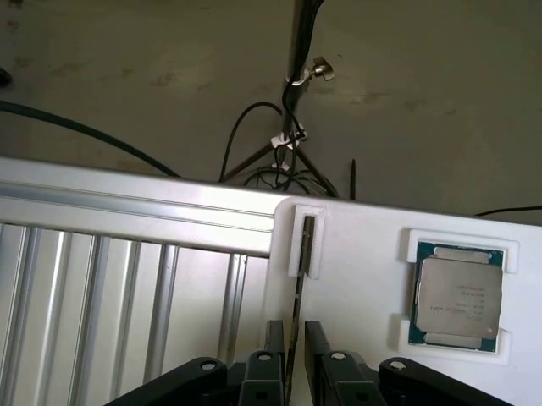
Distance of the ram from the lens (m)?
roughly 0.182 m
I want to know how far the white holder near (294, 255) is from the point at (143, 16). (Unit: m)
roughly 1.221 m
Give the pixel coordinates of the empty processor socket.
not visible
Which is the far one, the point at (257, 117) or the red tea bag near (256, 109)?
not in frame
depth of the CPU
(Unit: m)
roughly 0.169 m
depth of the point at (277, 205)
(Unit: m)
roughly 0.188 m
